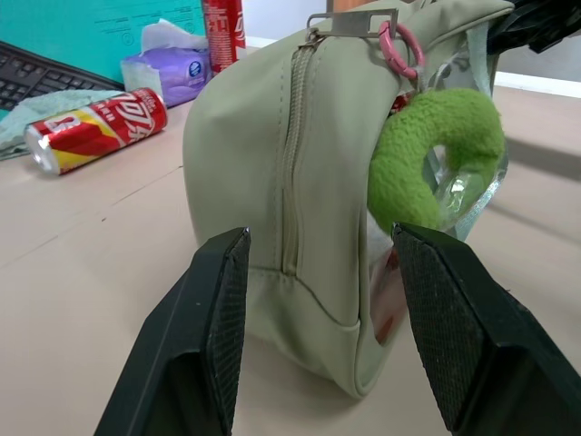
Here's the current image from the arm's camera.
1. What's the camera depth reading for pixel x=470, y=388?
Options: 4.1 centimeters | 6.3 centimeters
6.3 centimeters
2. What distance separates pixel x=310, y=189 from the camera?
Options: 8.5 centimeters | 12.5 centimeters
12.5 centimeters
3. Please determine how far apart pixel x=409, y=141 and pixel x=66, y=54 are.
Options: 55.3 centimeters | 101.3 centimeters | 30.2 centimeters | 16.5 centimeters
55.3 centimeters
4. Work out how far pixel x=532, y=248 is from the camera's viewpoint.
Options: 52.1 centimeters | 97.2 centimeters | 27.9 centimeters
27.9 centimeters
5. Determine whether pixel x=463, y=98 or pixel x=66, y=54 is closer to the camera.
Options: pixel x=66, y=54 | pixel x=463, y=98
pixel x=463, y=98
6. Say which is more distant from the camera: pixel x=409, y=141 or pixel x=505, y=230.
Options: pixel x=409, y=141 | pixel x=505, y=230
pixel x=505, y=230
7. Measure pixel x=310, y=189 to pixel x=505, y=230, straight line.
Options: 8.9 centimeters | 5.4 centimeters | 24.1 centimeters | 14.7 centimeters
24.1 centimeters
